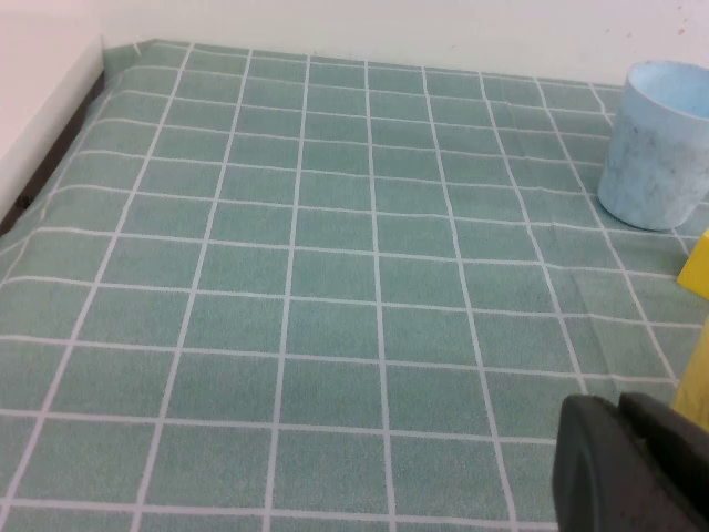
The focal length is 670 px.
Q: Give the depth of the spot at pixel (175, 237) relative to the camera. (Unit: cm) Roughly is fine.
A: About 37 centimetres from the camera.
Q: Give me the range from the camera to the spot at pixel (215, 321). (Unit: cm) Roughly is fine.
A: I'd estimate 32 centimetres.
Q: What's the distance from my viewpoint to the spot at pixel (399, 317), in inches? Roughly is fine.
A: The spot at pixel (399, 317) sits about 13 inches away.
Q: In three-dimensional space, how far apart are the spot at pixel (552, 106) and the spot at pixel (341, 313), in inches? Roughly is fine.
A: Roughly 12 inches in a straight line.
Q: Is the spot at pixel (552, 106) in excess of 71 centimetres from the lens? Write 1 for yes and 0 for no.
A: 0
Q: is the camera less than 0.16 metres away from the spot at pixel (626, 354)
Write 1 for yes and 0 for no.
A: 0
